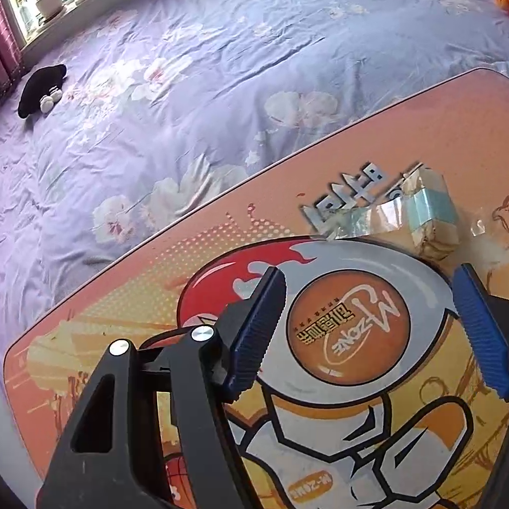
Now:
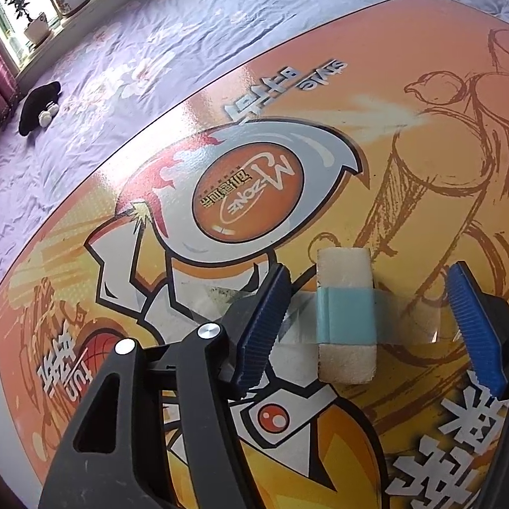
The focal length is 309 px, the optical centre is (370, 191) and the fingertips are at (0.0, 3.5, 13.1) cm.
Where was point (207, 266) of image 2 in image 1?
[316, 406]
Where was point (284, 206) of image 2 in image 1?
[394, 351]
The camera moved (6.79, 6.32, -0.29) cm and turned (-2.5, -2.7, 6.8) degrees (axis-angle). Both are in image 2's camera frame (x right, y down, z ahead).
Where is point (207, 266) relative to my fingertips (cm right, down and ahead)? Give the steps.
Same point in image 1: (316, 406)
Lens distortion: too large to triangulate
Estimated depth: about 12.6 cm
Right of the camera: about -7.6 cm
Down from the camera: about 3.5 cm
Offset = (right, down, depth) - fingertips = (-7.6, 3.5, 12.6) - (0.0, 3.5, 13.1) = (-7.6, 0.0, -0.5) cm
If I closed now, would that point be between the fingertips? no
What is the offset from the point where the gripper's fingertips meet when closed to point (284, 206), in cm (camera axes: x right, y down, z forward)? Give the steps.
Same point in image 1: (394, 351)
Lens distortion: large, but it has little effect on this depth
With the camera's turn undone = (394, 351) rotated by (2.5, 2.7, -6.8) degrees = (426, 330)
Shift in x = 426 - 284 = 142 px
Pixels from centre = 426 - 370 = 56 px
Depth = (focal length * move right - pixels from centre * move ahead) / shift = (309 * 6.79 - 56 * (-0.29)) / 142 = (2098.11 - (-16.24)) / 142 = 2114.35 / 142 = 14.9 cm
Right of the camera: about -4.3 cm
Down from the camera: about 0.8 cm
Offset = (right, down, depth) - fingertips = (-4.3, 0.8, 14.9) - (0.0, 3.5, 13.1) = (-4.3, -2.7, 1.8) cm
If I closed now, would that point be between the fingertips? no
